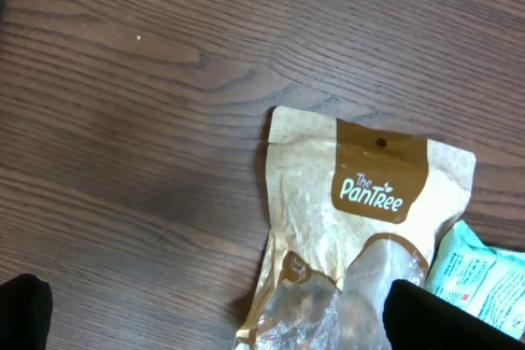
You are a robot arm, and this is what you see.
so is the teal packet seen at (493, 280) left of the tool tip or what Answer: No
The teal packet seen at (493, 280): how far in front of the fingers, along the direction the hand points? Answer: The teal packet seen at (493, 280) is 11.2 centimeters ahead.
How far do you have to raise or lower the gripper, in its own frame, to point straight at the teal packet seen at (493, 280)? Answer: The TCP, moving up or down in the gripper's frame to center on the teal packet seen at (493, 280), needs to go 10.0 centimeters down.
